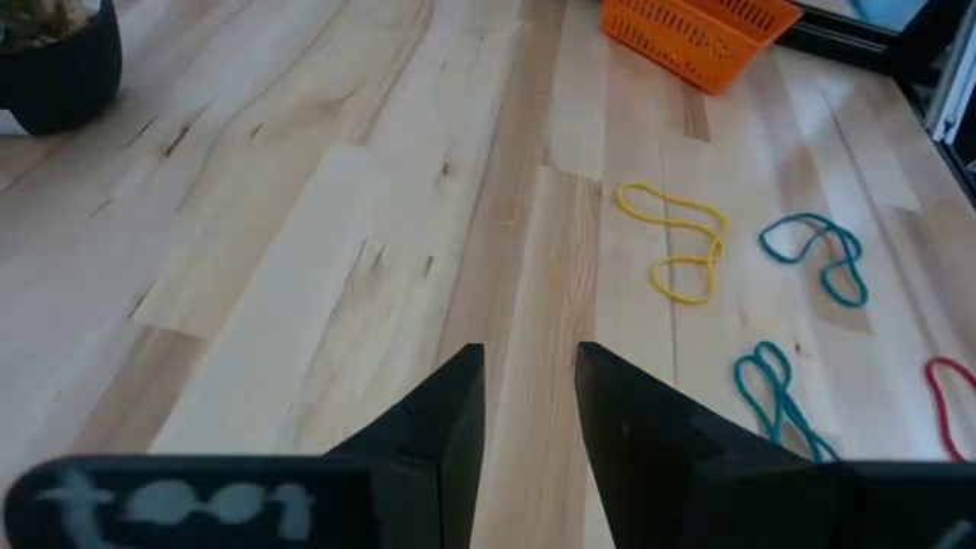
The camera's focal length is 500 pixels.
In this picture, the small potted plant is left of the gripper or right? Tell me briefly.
Left, no doubt.
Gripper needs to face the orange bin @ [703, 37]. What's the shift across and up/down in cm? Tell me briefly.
Adjust 16.4 cm to the right and 10.5 cm up.
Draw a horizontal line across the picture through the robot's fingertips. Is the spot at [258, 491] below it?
Yes.
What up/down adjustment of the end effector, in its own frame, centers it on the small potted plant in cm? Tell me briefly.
Roughly 8.7 cm up.
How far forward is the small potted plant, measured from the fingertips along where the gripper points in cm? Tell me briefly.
16.7 cm or so.
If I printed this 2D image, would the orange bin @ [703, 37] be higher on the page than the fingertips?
Yes.
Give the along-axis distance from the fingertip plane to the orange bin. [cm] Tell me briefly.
35.3 cm or so.
